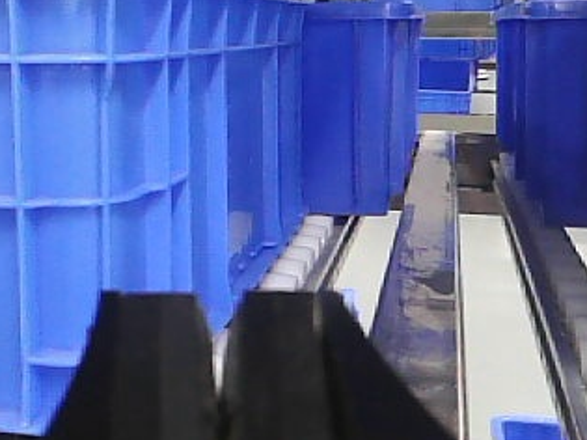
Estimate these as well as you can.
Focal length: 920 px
Estimate, in the real 3D scene, the distance from the point at (114, 185) to the point at (12, 302). Use mm.
~58 mm
I'd like the distance from the camera to the point at (539, 260). Use mm.
~662 mm
What's the distance to the point at (394, 120) from the camera position? Use mm.
~753 mm
How far away does the point at (565, 99) sit from the point where this was shot? Use mm.
~714 mm
In this photo, does the point at (207, 275) lie less than 800 mm from the point the shot was taken from? Write 1 for yes and 0 for no.
1
Give me the depth of the point at (114, 185). Use mm.
~336 mm
Please report the distance between the lens and the point at (12, 302). Use mm.
~340 mm
